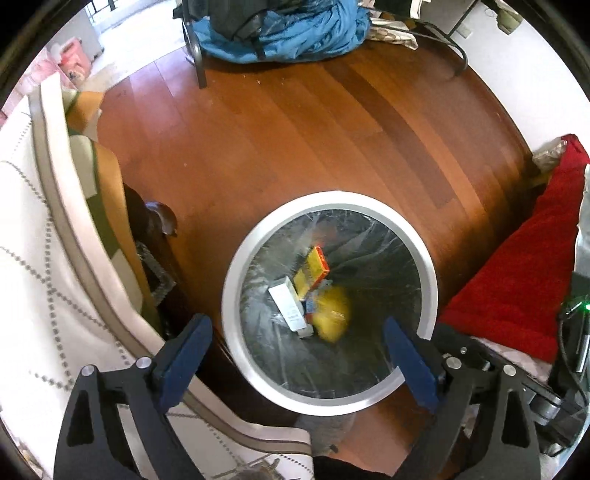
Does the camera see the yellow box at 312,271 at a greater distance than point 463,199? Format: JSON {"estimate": false}
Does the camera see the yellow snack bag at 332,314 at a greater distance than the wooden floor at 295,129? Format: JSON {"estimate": false}
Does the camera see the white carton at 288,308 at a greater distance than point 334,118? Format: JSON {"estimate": false}
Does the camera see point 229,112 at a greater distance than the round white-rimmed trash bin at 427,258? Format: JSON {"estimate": true}
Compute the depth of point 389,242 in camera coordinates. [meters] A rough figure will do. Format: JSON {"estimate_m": 0.26}
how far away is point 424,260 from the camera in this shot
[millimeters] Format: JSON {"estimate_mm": 236}
